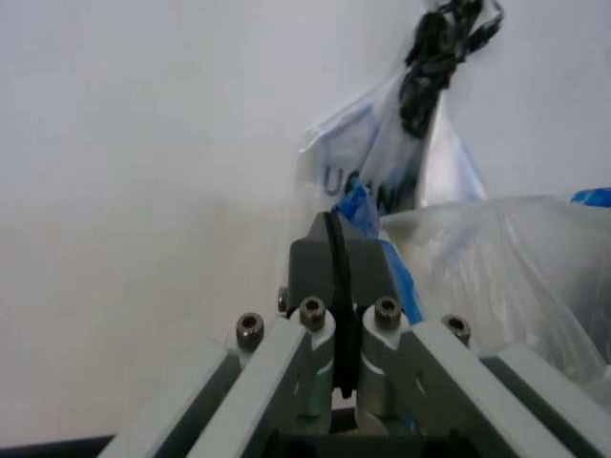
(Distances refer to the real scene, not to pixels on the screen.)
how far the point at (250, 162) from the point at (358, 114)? roughly 15 centimeters
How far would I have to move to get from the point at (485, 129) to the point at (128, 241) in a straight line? roughly 52 centimeters
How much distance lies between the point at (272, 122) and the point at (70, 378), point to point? roughly 42 centimeters
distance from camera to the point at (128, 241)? roughly 41 centimeters
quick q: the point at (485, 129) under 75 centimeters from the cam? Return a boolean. true
